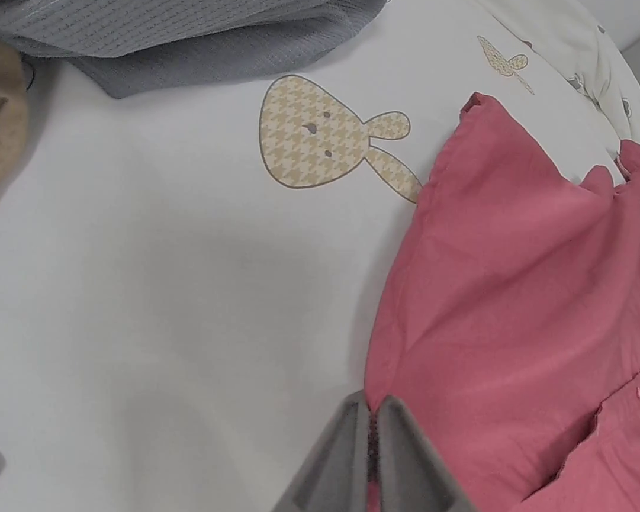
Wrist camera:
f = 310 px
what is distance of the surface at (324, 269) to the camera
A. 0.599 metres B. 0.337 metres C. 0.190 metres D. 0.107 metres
D.
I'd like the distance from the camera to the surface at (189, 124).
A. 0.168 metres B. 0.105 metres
B.
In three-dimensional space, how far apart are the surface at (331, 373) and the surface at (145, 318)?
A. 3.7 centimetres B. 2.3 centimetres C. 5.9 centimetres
C.
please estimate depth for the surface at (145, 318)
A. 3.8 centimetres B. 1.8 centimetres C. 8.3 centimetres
C.
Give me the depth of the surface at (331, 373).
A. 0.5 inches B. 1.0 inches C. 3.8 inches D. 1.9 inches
C.
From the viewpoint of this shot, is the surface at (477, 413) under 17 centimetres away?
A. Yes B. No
A.
